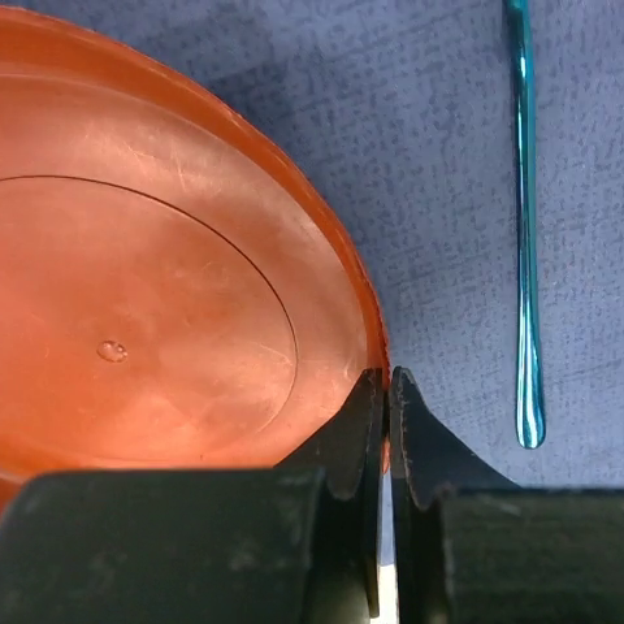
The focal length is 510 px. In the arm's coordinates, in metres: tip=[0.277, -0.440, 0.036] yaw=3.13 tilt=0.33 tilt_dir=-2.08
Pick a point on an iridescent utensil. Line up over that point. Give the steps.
Iridescent utensil: at (528, 358)
Spot straight below the gripper: (380, 350)
Error right in the picture: about 0.049 m
Error up in the picture: about -0.007 m
Picture right, in the arm's axes = (cos(yaw), sin(yaw)) = (cos(3.13), sin(3.13)) = (-1.000, 0.012)
Picture up, in the arm's axes = (-sin(yaw), cos(yaw)) = (-0.012, -1.000)
Move = error right * picture right + error up * picture up = 0.049 * (-1.000, 0.012) + (-0.007) * (-0.012, -1.000) = (-0.049, 0.008) m
New position = tip + move = (0.277, -0.440) + (-0.049, 0.008) = (0.228, -0.432) m
Length of the move = sqrt((-0.049)^2 + 0.008^2) = 0.050 m
Lined up already (within 0.02 m)? 0.050 >= 0.02, so no
